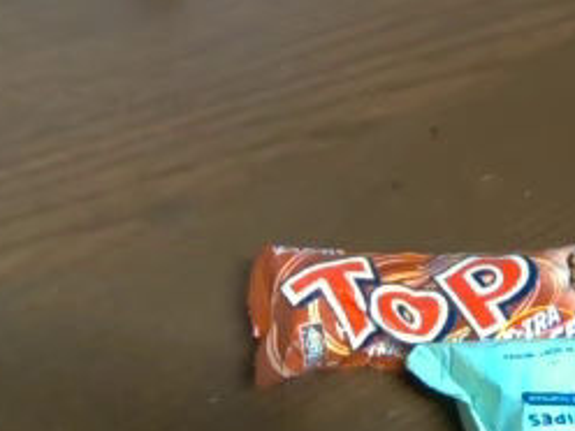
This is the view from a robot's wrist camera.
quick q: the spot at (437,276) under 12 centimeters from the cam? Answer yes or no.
No.
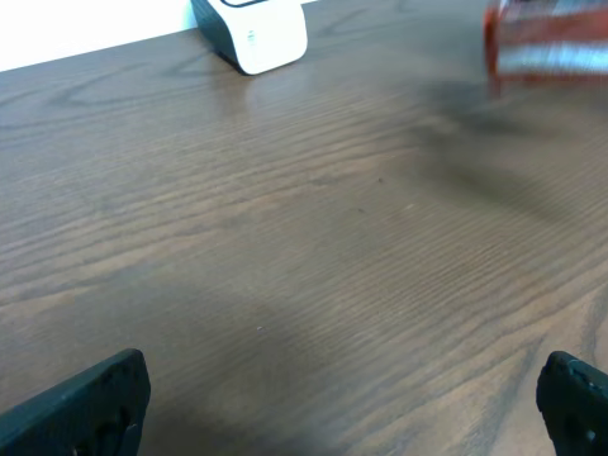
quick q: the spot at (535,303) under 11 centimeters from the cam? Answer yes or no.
No.
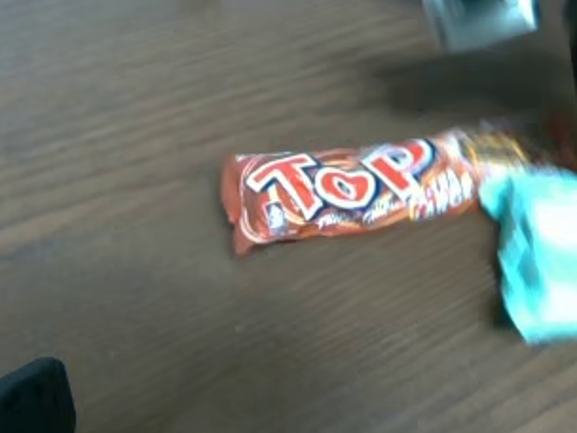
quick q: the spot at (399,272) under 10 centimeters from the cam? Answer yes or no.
No.
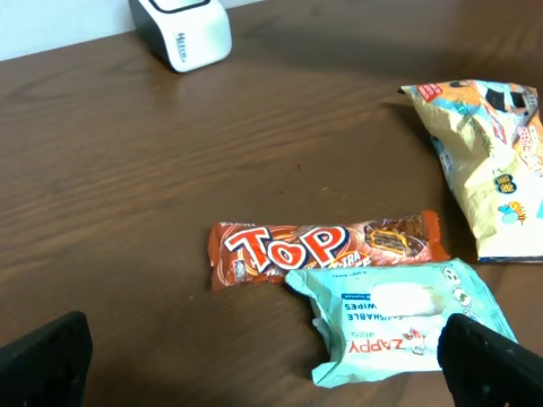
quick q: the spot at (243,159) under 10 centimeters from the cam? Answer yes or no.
No.
